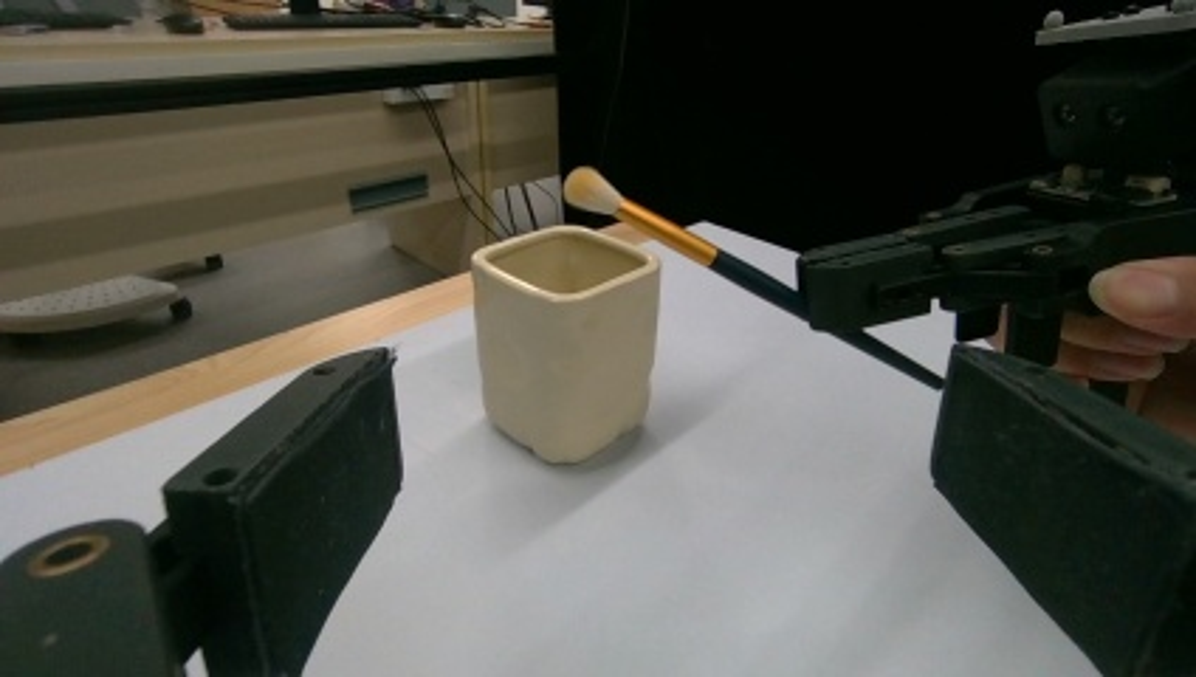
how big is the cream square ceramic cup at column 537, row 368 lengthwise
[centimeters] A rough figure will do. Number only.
13

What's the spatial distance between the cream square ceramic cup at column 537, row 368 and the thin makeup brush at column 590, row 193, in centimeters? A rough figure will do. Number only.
14

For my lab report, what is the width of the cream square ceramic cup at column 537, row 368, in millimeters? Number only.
94

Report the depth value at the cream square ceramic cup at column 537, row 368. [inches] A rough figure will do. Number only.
12

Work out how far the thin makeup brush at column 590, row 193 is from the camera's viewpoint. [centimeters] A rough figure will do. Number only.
18

